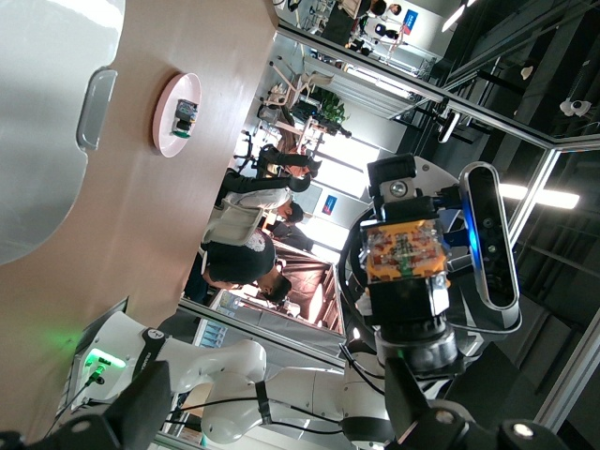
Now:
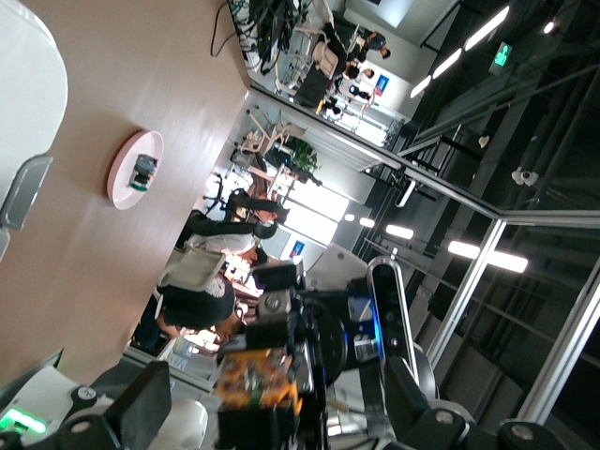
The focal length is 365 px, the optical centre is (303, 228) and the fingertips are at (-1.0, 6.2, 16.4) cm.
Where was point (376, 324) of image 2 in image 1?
[471, 231]
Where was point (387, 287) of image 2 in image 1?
[484, 192]
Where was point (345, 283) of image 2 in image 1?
[435, 193]
